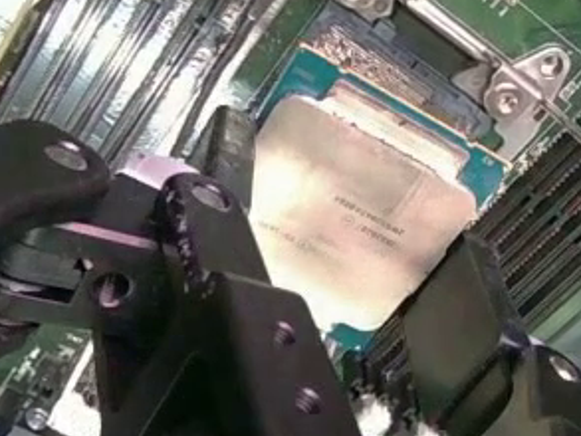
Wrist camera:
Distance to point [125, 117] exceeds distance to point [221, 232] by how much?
9.1 cm
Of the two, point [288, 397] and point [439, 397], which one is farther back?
point [439, 397]
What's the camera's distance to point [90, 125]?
19.9 cm
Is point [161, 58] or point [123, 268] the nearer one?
point [123, 268]
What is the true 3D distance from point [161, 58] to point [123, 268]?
9.7 cm
